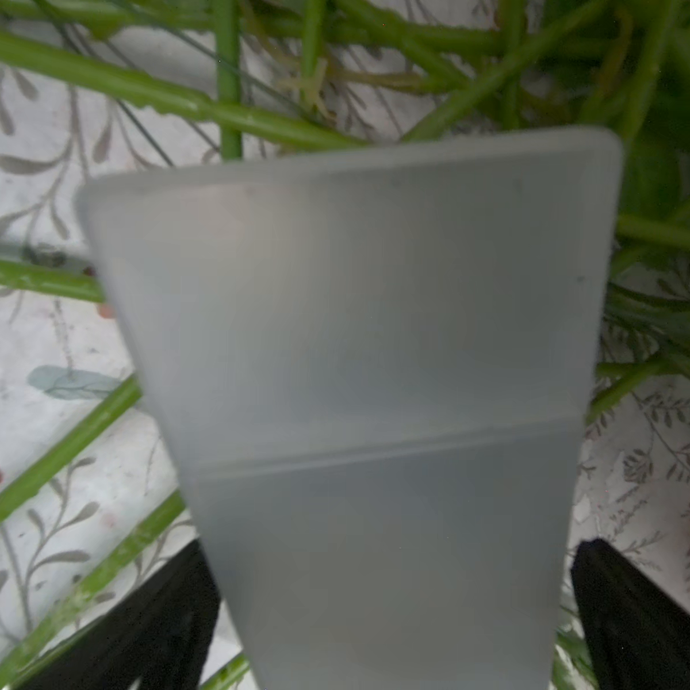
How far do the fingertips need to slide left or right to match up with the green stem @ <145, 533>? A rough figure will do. 7 centimetres to the left.
